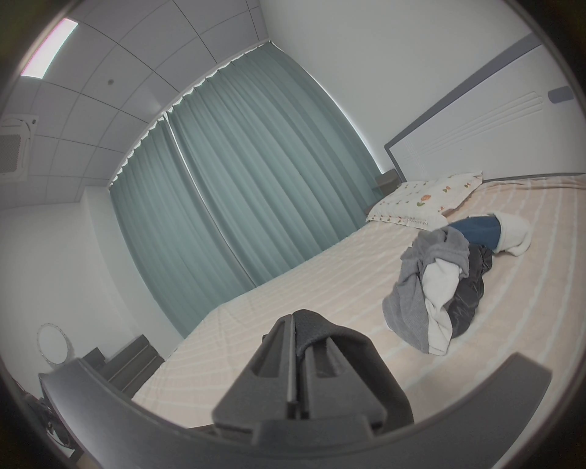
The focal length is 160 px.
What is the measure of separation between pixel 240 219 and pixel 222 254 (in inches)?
17.26

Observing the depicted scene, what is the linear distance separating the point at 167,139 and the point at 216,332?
2.214 metres

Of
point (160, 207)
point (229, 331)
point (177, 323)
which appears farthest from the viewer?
point (177, 323)

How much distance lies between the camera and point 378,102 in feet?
2.685

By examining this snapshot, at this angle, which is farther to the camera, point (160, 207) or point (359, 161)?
point (160, 207)

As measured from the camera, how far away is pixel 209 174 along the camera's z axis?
4.962 feet

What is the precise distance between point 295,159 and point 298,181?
220mm

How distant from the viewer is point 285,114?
54.38 inches

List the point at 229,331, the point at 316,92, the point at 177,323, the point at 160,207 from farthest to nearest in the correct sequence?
the point at 177,323 → the point at 160,207 → the point at 316,92 → the point at 229,331

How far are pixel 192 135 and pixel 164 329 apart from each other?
2648mm

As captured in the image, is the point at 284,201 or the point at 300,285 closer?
the point at 300,285

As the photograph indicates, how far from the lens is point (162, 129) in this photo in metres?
1.466

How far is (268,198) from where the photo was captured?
1.511 metres

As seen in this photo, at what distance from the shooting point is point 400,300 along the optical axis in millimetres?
273

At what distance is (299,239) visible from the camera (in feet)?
5.080

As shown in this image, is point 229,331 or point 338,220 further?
point 338,220

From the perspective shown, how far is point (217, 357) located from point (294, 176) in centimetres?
146.8

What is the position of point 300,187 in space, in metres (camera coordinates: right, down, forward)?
(0.079, -0.449, 1.479)

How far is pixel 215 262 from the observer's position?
1.642 metres

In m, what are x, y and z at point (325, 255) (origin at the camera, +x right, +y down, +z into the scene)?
(0.227, 0.143, 1.059)

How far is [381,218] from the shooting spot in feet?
3.097

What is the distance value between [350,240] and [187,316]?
7.515 ft

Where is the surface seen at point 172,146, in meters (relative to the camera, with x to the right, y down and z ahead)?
(-1.469, -1.084, 1.490)
